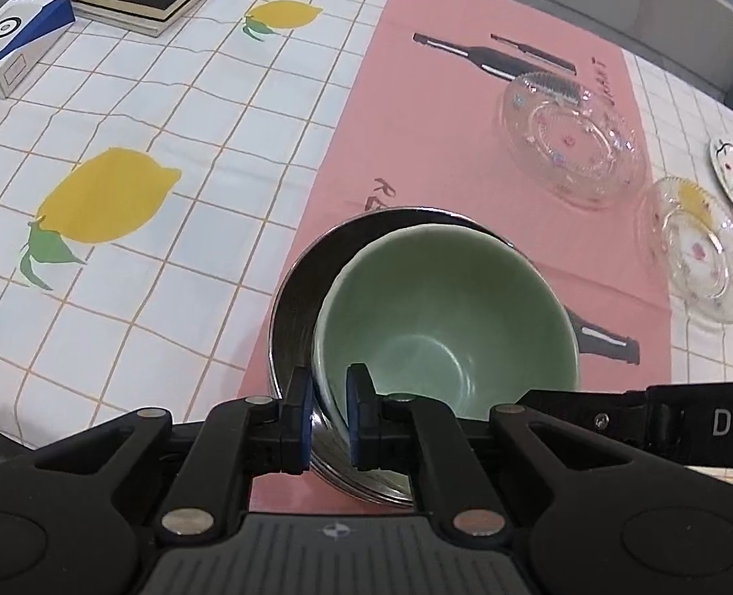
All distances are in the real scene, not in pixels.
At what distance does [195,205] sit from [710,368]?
0.41 m

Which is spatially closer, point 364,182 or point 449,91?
point 364,182

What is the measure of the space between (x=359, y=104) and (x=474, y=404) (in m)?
0.26

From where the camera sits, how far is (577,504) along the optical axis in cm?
6.3

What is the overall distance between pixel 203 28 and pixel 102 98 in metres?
0.12

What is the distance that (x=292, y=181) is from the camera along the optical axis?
1.060 ft

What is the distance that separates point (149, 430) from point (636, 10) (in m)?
1.72

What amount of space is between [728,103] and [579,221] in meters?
1.55

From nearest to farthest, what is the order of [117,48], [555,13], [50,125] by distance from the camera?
[50,125] < [117,48] < [555,13]

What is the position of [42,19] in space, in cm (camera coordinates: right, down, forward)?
(-28.2, -24.0, 31.6)

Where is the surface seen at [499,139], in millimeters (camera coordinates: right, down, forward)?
(110, -127, 379)

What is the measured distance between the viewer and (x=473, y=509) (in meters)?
0.07

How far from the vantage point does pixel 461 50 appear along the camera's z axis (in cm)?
42.4

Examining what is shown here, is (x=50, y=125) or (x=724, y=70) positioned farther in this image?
(x=724, y=70)

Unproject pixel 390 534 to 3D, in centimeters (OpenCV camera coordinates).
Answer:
(0.4, 3.1, 6.1)

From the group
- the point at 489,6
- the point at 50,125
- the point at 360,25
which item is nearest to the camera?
the point at 50,125

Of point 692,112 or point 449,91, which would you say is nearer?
point 449,91

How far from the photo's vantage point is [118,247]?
0.28 metres

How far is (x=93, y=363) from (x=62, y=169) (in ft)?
0.48

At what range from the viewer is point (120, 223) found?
28.6 cm

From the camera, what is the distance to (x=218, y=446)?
8.3 cm

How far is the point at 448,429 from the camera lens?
94mm

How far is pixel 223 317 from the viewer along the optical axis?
276 millimetres
